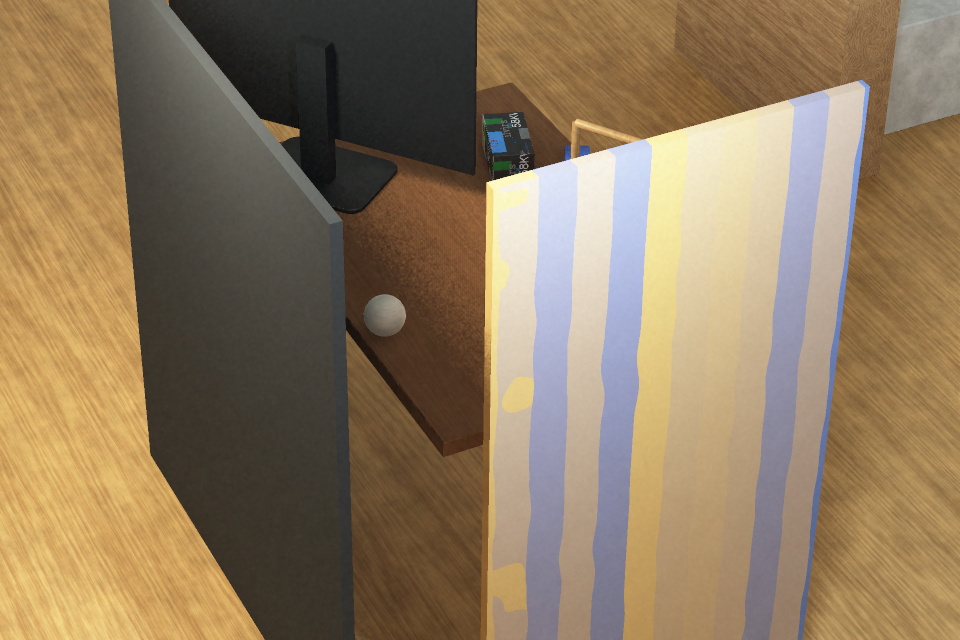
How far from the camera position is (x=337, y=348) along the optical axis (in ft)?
11.418

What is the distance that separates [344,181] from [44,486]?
85.4 centimetres

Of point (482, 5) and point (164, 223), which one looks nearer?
point (164, 223)

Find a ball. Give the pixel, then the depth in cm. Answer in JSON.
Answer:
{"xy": [384, 315], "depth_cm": 386.2}

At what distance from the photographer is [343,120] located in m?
4.176

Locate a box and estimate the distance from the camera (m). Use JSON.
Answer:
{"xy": [507, 144], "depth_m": 4.244}

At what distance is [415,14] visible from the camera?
3.986m

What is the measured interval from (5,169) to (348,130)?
1.476 meters

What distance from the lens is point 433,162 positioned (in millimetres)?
4141

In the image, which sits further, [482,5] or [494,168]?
[482,5]

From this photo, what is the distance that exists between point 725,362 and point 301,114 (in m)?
0.952

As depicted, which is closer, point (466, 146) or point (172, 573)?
point (466, 146)

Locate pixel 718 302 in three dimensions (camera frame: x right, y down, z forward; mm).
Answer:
(344, -25, 3553)

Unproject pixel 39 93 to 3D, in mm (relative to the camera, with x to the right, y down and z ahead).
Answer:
(-1014, -521, 5666)

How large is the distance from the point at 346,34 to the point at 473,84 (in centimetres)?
23.5

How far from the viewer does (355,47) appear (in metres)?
4.077

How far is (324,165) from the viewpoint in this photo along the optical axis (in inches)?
165.92

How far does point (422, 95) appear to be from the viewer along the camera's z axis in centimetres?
407.2

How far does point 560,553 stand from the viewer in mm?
3695
